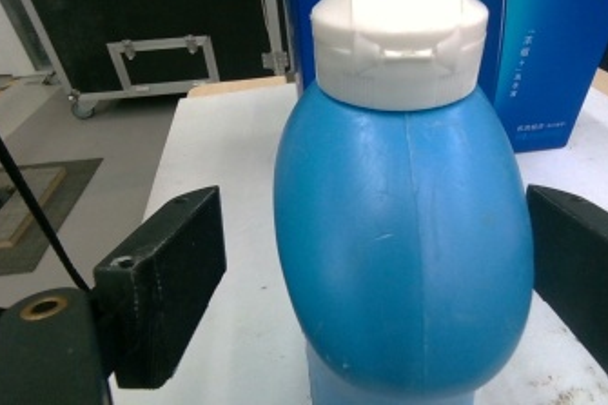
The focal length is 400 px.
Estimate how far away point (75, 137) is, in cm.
175.3
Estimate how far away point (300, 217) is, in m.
0.07
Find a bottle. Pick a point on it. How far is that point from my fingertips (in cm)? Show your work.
Where the fingertips would meet: pixel (366, 209), depth ≈ 11.2 cm
Bottle: pixel (405, 242), depth ≈ 6.2 cm
Ahead = object depth - fingertip depth = 6.2 - 11.2 = -5.0 cm
Right of the fingertips ≈ 0.2 cm
Down from the fingertips ≈ 0.2 cm
Straight-line distance = √(ahead² + right² + down²) = √((-5.0)² + 0.2² + 0.2²) = 5.0 cm
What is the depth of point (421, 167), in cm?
6.4
